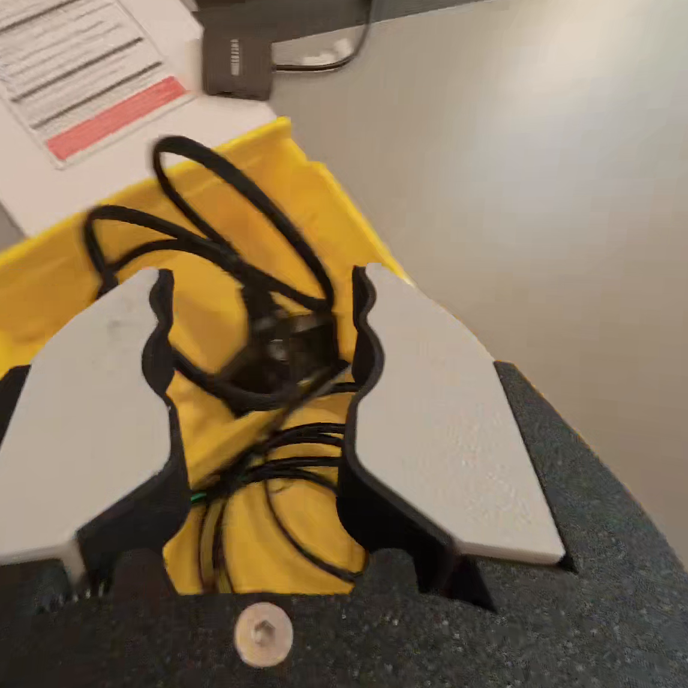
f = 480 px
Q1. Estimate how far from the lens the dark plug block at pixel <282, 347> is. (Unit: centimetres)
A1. 29 cm

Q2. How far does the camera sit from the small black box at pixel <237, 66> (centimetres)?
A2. 37 cm

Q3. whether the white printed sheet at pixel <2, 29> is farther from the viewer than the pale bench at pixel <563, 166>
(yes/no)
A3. no

